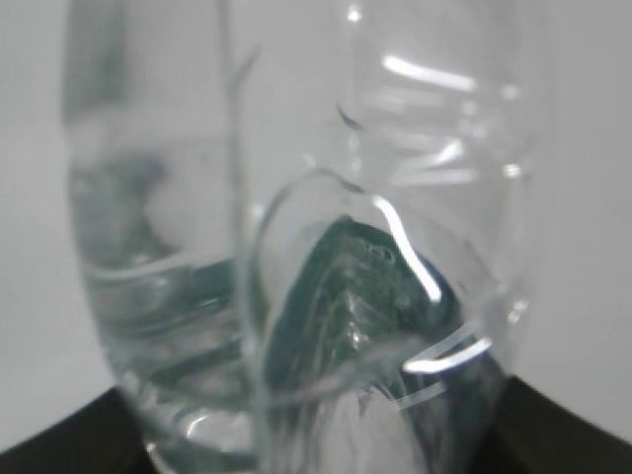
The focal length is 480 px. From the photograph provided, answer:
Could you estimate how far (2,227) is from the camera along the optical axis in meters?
0.247

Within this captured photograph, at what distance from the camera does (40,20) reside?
0.859ft

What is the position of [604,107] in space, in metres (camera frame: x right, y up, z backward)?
(0.178, 0.069, -0.304)

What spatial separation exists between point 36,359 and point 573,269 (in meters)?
0.312

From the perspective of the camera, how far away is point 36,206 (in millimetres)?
267

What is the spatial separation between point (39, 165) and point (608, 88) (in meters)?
0.340

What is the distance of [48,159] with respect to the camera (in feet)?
0.897

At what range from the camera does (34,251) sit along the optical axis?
26.7 centimetres

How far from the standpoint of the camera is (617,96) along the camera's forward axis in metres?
0.303

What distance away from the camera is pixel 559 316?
0.925 feet

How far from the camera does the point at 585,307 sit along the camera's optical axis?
11.09 inches

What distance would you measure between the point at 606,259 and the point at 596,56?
0.422 ft

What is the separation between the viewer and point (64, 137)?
0.283 metres

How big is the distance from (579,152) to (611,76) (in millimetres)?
54

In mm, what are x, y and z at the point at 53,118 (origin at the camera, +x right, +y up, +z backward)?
(-149, 56, -275)

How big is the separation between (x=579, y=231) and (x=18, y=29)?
0.327 metres

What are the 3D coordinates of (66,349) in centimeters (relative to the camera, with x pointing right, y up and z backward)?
(-15.3, -7.9, -29.7)
